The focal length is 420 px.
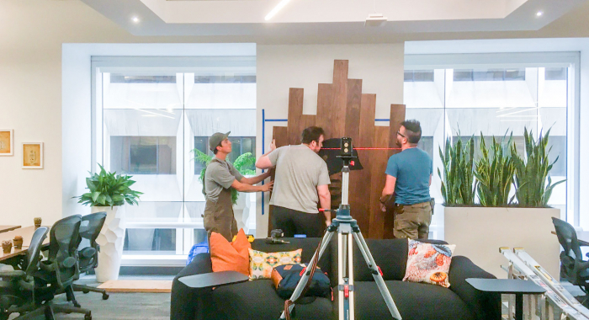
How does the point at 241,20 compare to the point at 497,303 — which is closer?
the point at 497,303

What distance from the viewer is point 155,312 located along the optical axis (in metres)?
3.83

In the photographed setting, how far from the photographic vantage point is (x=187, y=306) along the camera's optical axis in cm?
265

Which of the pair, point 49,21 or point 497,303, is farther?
point 49,21

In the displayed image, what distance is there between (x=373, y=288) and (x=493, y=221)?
5.94ft

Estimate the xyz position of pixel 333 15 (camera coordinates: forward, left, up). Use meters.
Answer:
(3.99, -0.37, 1.37)

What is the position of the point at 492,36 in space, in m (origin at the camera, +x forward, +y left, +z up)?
(4.55, -2.14, 1.33)

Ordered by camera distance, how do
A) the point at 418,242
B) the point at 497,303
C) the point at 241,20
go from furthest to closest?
1. the point at 241,20
2. the point at 418,242
3. the point at 497,303

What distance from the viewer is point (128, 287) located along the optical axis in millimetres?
4492

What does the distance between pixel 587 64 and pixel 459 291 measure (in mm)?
3687

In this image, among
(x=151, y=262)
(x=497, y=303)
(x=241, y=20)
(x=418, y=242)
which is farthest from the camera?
(x=151, y=262)

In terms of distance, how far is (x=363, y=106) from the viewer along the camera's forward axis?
14.6ft

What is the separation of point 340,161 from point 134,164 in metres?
2.74

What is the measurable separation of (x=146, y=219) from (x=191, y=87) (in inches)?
70.5

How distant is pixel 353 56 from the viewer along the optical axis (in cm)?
461

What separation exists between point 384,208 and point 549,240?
5.29 ft

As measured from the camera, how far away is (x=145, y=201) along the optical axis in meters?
5.39

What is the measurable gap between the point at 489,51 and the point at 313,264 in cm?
412

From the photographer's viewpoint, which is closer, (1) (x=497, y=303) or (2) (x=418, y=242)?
(1) (x=497, y=303)

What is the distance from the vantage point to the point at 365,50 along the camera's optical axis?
459 cm

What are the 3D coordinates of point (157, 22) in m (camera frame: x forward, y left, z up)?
(3.99, 1.30, 1.30)

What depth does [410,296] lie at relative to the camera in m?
2.91

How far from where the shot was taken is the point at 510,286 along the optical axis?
220cm
